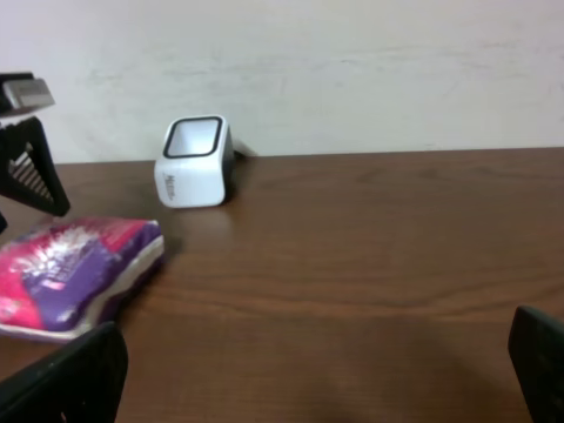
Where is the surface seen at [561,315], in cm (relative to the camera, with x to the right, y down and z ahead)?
(22.1, 8.2, 28.5)

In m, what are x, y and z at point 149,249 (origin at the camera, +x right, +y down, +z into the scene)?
(-0.127, 0.037, 0.377)

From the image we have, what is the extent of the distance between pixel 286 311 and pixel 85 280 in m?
0.165

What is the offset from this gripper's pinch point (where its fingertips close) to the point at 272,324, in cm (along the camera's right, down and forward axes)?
(-1.4, 6.0, 22.5)

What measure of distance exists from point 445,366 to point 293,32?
0.456 meters

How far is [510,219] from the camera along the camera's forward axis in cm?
40.2

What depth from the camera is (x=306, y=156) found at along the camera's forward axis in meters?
0.610

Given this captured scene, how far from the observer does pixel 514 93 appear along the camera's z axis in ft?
1.678

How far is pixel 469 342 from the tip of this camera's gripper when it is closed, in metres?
0.237

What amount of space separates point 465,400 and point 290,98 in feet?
1.502

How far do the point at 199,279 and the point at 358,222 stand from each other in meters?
0.185

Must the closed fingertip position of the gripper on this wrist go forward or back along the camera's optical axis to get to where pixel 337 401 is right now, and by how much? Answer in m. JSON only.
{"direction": "forward", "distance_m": 0.160}

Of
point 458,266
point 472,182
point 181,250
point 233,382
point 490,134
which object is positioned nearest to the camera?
point 233,382

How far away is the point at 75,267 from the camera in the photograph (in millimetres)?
323

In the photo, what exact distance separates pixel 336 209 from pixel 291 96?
0.683 ft

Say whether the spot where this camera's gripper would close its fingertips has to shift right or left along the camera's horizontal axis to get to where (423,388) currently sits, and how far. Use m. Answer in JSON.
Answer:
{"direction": "right", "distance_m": 0.090}

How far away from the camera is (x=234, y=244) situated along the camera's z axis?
0.427m

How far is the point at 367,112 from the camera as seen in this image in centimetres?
56.4

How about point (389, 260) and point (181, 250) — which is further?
point (181, 250)

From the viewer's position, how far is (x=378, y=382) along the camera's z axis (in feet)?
0.856

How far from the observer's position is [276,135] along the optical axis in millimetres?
610

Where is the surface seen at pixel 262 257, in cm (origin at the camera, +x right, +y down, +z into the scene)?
(-1.9, 4.8, 40.0)

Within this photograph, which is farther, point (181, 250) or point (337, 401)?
point (181, 250)

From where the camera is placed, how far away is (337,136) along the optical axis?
1.944ft

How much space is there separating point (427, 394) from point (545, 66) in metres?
0.475

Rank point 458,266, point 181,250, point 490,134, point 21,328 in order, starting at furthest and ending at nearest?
1. point 490,134
2. point 181,250
3. point 458,266
4. point 21,328

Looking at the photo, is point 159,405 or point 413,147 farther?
point 413,147
